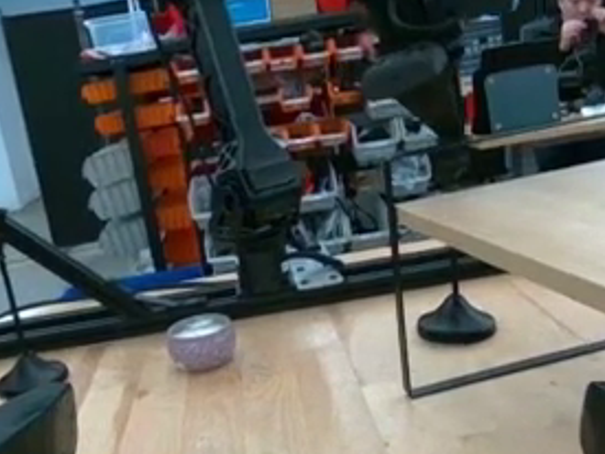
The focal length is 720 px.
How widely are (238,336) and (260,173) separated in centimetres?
16.5

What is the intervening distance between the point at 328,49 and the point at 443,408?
2.001 meters

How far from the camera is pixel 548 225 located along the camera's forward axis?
39.2cm

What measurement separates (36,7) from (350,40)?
3.495 m

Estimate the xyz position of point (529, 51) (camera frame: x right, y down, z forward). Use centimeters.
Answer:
(70.9, -54.6, 235.3)

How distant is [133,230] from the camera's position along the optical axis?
2.988 metres

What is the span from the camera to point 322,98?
244.3 centimetres

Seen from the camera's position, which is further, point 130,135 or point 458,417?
point 130,135

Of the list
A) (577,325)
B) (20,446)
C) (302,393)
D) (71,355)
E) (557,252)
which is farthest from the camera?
(71,355)

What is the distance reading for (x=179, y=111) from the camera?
2.744 metres

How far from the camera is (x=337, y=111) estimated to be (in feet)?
8.005

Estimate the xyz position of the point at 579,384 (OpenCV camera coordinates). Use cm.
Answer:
(19.8, 11.4, 51.7)

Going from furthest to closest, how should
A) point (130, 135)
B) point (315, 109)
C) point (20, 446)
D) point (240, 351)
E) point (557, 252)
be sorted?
point (130, 135) → point (315, 109) → point (240, 351) → point (557, 252) → point (20, 446)

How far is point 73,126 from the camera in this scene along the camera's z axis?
15.080 ft

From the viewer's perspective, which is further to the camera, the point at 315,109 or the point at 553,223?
the point at 315,109

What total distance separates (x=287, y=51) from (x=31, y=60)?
275.1cm

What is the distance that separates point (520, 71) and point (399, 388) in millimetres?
1991

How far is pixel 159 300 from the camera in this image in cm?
77.1

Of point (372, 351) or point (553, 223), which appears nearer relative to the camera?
point (553, 223)

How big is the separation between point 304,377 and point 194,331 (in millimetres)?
112

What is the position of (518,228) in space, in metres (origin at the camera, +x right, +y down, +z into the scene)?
(0.116, 0.002, 0.398)

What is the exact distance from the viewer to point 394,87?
0.521 m

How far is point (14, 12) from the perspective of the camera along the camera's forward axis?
4.829 meters
